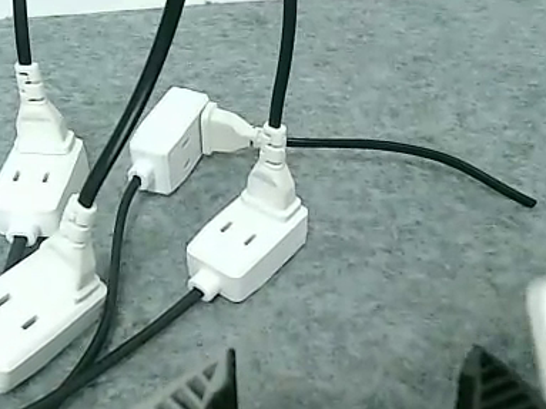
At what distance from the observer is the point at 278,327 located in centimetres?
20.5

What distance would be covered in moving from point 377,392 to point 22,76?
160 millimetres

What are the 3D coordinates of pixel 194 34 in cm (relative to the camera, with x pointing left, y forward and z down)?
(3.8, 32.1, -8.2)

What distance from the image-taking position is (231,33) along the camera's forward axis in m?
0.324

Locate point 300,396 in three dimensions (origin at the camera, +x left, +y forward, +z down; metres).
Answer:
(-0.008, 0.189, 0.057)

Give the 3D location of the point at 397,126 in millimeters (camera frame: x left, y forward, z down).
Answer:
(-52, 273, -33)

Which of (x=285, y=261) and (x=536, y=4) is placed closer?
(x=285, y=261)

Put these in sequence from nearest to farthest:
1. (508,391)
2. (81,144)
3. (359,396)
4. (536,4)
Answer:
(508,391), (359,396), (81,144), (536,4)

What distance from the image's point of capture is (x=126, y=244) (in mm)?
225

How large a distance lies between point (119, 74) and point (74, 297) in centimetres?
13.7

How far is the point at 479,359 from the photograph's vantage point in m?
0.116

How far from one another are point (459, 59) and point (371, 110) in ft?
0.200

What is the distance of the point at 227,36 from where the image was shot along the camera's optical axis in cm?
32.3

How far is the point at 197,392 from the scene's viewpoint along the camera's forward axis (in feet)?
0.352

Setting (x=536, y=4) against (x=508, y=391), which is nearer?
(x=508, y=391)

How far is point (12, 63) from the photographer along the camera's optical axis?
0.987 ft

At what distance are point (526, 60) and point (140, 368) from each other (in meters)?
0.233

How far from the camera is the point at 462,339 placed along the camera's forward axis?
0.208 meters

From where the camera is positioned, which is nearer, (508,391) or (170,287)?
(508,391)

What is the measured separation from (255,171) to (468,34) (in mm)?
160

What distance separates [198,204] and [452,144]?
10.8 centimetres

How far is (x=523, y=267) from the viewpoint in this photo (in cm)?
22.6

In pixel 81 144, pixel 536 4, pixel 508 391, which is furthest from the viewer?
pixel 536 4
